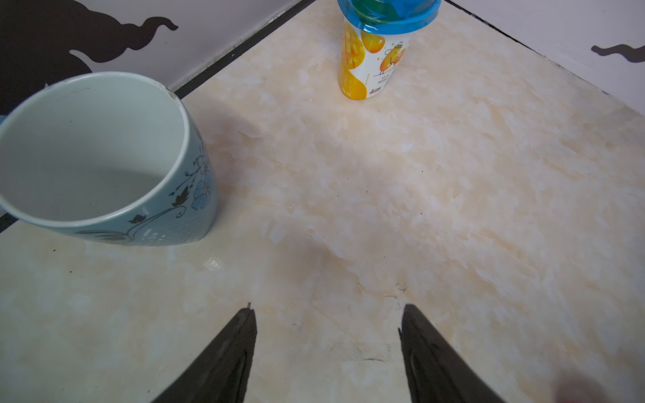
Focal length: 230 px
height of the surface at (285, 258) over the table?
Its height is 0.0 centimeters.
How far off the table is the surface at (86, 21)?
Its height is 4.3 centimeters.
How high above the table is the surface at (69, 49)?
It's 3.1 centimeters up.
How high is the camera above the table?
The camera is at 20.6 centimeters.
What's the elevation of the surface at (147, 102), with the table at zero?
It's 9.1 centimeters up.
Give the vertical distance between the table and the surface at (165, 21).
It's 1.8 centimeters up.
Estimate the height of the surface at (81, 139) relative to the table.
Its height is 7.8 centimeters.
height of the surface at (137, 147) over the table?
Its height is 5.7 centimeters.
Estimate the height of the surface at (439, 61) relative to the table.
Its height is 0.0 centimeters.
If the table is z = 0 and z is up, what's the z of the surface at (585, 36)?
It's 2.5 centimeters up.
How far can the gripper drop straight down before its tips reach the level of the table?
I'd estimate 10.0 centimeters.
